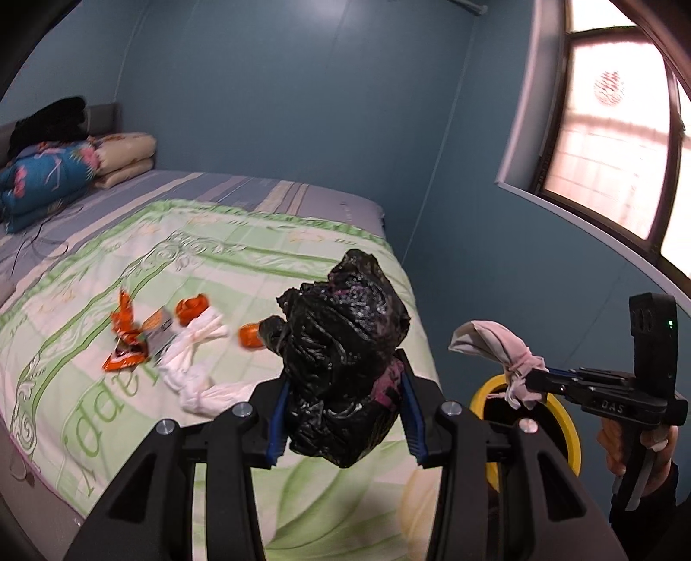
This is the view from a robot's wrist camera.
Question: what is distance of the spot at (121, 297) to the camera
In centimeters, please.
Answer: 31.2 cm

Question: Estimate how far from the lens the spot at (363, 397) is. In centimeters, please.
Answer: 8.4 cm

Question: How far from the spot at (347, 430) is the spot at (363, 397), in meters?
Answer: 0.013 m

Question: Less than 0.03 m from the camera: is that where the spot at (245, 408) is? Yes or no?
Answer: no

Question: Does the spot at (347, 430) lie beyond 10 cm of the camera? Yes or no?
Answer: no

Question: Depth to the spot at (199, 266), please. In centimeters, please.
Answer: 55.3 cm

